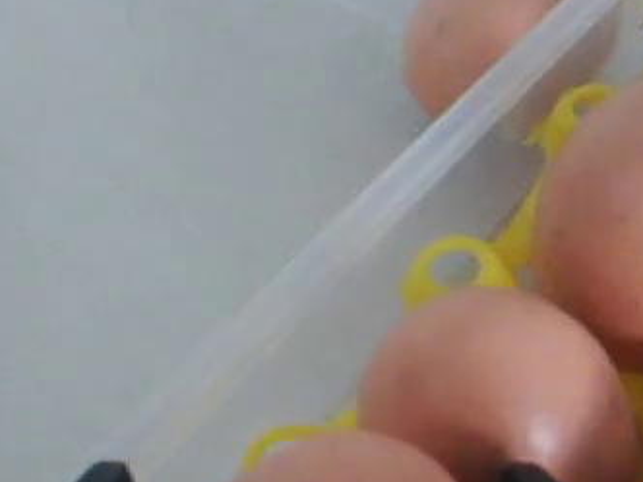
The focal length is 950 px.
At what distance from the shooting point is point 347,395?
20.5cm

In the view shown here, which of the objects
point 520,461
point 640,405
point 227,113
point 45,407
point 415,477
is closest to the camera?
point 415,477

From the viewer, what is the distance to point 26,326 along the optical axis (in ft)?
0.741

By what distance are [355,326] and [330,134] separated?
0.206ft

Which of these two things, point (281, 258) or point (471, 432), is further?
point (281, 258)

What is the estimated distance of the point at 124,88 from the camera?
0.907 ft

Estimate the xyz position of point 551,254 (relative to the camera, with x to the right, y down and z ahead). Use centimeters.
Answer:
(3.9, 0.2, 16.4)

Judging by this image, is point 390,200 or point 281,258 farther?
point 281,258

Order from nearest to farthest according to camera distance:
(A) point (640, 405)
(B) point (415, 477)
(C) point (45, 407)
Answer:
(B) point (415, 477)
(A) point (640, 405)
(C) point (45, 407)

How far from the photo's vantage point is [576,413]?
0.425 ft

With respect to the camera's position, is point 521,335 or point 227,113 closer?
point 521,335

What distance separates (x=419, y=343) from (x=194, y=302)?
101 millimetres

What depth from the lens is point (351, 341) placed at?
213 mm

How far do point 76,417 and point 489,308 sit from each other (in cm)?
11.0

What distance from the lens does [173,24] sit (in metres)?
0.293

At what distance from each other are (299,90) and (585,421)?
6.26 inches

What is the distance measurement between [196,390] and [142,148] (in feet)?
0.395

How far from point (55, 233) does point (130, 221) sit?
0.019 metres

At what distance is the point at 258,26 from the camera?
0.288 metres

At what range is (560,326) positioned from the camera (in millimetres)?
137

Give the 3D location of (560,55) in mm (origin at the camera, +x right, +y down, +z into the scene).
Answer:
(47, -36, 189)

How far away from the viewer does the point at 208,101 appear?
0.883 feet

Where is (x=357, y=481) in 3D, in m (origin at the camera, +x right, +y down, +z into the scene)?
(0.004, 0.026, 0.102)
